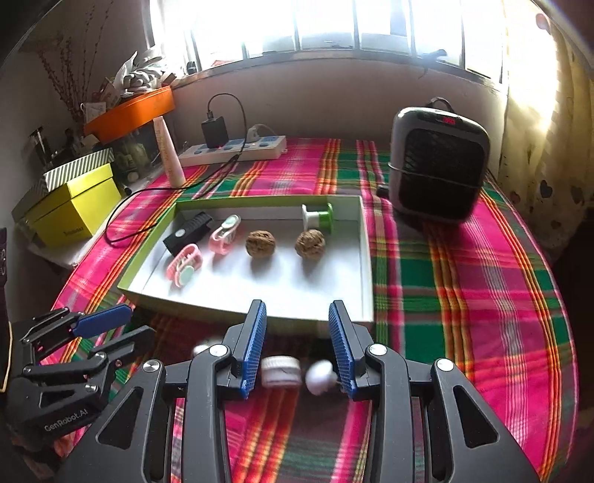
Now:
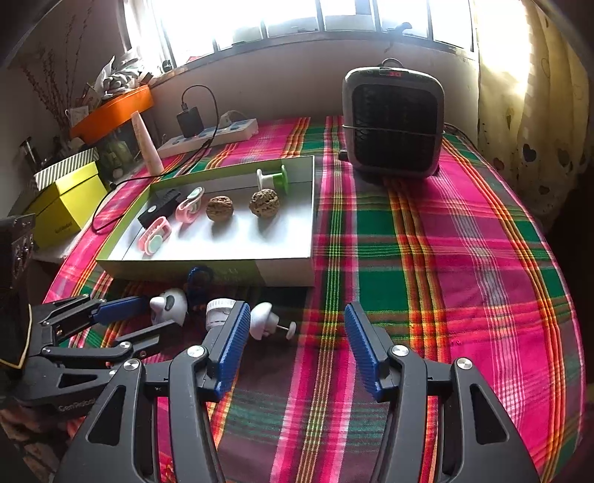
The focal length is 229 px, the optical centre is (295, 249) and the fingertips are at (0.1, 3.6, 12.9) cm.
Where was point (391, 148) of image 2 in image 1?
[435, 195]
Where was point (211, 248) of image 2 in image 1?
[253, 289]
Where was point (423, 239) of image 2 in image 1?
[459, 293]
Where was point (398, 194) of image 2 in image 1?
[436, 242]
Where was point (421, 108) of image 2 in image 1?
[468, 158]
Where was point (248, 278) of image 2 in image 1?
[304, 334]
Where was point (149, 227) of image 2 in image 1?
[177, 255]
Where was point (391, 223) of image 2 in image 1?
[431, 275]
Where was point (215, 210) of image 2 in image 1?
[257, 247]
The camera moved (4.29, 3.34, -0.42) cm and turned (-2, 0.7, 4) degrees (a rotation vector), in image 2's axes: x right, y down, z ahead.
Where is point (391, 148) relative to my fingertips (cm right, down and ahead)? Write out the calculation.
Match in image 1: (435, 195)
Lens distortion: too large to triangulate
Depth by eye ≈ 22.1 cm
Right of the camera ≈ 10.8 cm
Down from the camera ≈ -11.2 cm
Offset = (right, down, depth) - fingertips = (10.8, -11.2, 22.1) - (0.1, 3.6, 12.9) = (10.7, -14.8, 9.2) cm
Would the fingertips close on that exact spot? no
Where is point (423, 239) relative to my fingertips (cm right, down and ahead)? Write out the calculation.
Match in image 1: (459, 293)
Lens distortion: too large to triangulate
Depth by eye ≈ 18.5 cm
Right of the camera ≈ 11.7 cm
Down from the camera ≈ -0.9 cm
Offset = (right, down, depth) - fingertips = (11.7, -0.9, 18.5) - (0.1, 3.6, 12.9) = (11.6, -4.5, 5.6) cm
Would the fingertips close on that exact spot? no
